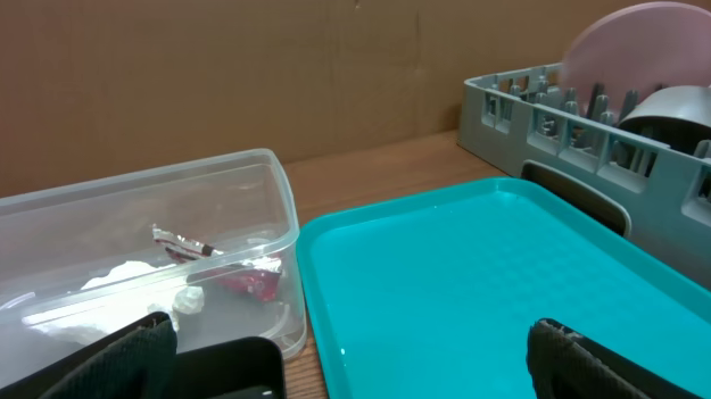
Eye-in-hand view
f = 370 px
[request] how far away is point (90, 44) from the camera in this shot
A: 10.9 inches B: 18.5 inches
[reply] B: 18.5 inches
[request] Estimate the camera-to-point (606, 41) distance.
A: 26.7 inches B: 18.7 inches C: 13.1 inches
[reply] B: 18.7 inches
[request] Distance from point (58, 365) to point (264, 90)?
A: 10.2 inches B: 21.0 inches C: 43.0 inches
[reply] B: 21.0 inches
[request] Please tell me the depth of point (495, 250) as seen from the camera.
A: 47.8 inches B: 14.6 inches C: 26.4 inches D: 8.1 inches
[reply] B: 14.6 inches
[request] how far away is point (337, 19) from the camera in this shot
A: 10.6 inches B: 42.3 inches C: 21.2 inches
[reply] C: 21.2 inches
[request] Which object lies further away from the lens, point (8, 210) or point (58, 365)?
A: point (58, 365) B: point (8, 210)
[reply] B: point (8, 210)
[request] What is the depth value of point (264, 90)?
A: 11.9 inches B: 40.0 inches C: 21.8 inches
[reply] C: 21.8 inches
